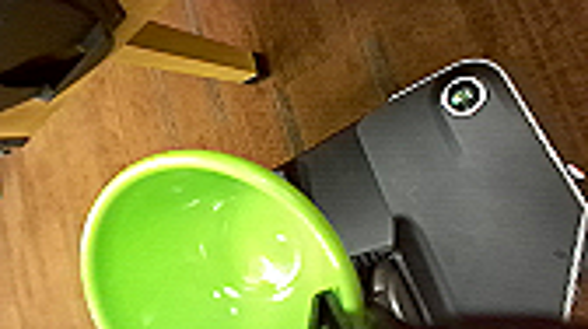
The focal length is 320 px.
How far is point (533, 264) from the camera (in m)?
0.416
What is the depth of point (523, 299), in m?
0.424
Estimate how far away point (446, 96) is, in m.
0.472
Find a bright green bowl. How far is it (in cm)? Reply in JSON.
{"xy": [211, 253], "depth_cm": 16.8}
